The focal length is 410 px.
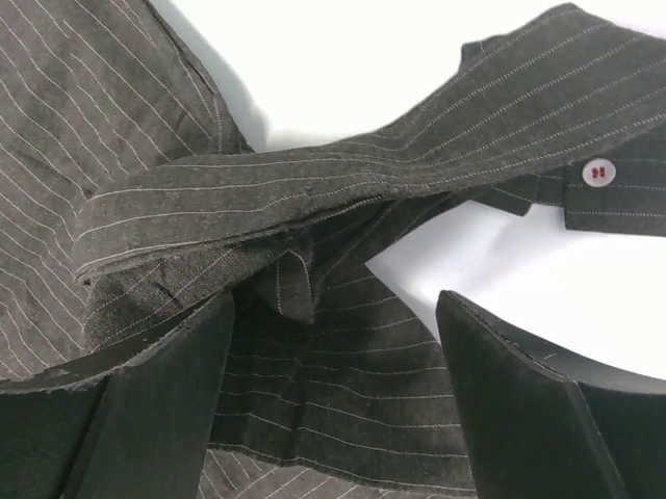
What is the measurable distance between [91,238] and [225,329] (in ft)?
0.182

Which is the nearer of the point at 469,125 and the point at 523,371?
the point at 523,371

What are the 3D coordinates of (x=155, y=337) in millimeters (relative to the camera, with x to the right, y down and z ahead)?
(-44, 22, 100)

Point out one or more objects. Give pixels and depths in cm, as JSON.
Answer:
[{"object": "buttoned cuff", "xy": [597, 173], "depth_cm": 15.3}, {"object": "shirt", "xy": [343, 385], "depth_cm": 16.8}]

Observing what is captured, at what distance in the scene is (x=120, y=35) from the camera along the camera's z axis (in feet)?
0.615

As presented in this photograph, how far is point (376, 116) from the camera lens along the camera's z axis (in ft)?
0.582

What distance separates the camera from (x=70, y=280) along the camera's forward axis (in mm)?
225

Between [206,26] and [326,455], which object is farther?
[206,26]

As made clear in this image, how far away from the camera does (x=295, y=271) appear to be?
0.159m

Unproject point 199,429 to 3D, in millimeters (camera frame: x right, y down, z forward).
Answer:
(-38, 52, 115)

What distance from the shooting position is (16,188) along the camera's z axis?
217mm

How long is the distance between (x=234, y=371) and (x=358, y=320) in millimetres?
56

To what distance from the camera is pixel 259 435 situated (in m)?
0.149

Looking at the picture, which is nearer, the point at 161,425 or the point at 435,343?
the point at 161,425

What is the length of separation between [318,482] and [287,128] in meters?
0.183

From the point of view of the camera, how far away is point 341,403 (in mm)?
162

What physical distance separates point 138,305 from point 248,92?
10.6cm

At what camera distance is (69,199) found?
0.212m
